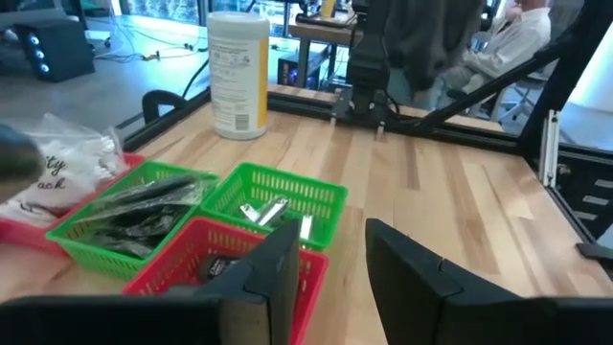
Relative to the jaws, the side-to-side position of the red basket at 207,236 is 4.7 in left.
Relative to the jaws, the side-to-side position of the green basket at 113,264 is 7.9 in left.
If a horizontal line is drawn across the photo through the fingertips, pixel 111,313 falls below it.
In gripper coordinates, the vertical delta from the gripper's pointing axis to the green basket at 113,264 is 5.0 in down.
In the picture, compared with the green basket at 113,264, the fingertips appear higher.
